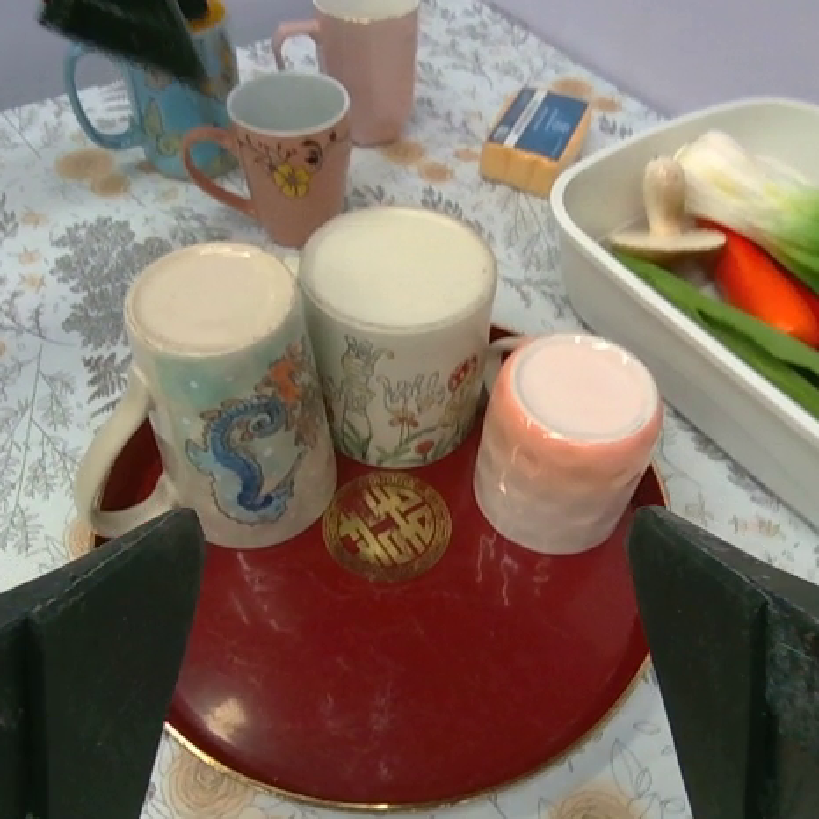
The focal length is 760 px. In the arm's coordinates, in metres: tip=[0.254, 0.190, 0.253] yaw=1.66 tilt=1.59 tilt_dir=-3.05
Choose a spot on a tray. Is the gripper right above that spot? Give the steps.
Tray: at (392, 684)
Where the gripper would land: (392, 817)
Gap right in the picture ≈ -0.001 m
Gap up in the picture ≈ 0.063 m
Picture right, in the arm's axes = (cos(yaw), sin(yaw)) = (cos(1.66), sin(1.66)) = (-0.089, 0.996)
Picture up, in the arm's axes = (-sin(yaw), cos(yaw)) = (-0.996, -0.089)
Move = gap right × picture right + gap up × picture up = -0.001 × (-0.089, 0.996) + 0.063 × (-0.996, -0.089) = (-0.063, -0.007) m
New position = tip + move = (0.254, 0.190) + (-0.063, -0.007) = (0.191, 0.183) m
Distance to move = √((-0.063)² + (-0.007)²) = 0.063 m
Lined up (within 0.02 m)? 0.063 ≥ 0.02, so no
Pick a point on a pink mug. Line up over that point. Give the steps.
Pink mug: at (283, 139)
Where the gripper would land: (392, 817)
Gap right in the picture ≈ -0.080 m
Gap up in the picture ≈ 0.369 m
Picture right, in the arm's axes = (cos(yaw), sin(yaw)) = (cos(1.66), sin(1.66)) = (-0.089, 0.996)
Picture up, in the arm's axes = (-sin(yaw), cos(yaw)) = (-0.996, -0.089)
Move = gap right × picture right + gap up × picture up = -0.080 × (-0.089, 0.996) + 0.369 × (-0.996, -0.089) = (-0.360, -0.113) m
New position = tip + move = (0.254, 0.190) + (-0.360, -0.113) = (-0.106, 0.077) m
Distance to move = √((-0.360)² + (-0.113)²) = 0.377 m
Already lined up (within 0.02 m)? 0.377 ≥ 0.02, so no
